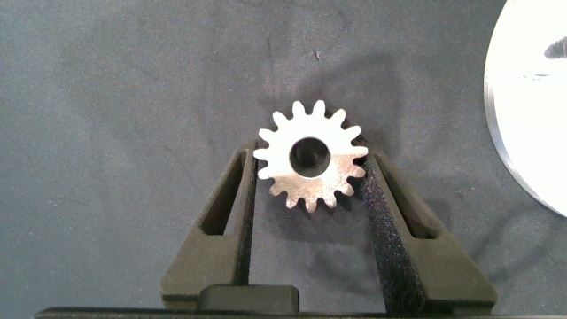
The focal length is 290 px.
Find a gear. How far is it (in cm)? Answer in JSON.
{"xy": [310, 154], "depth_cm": 12.6}
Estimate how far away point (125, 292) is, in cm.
15.2
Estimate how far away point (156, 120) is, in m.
0.13
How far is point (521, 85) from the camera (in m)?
0.11
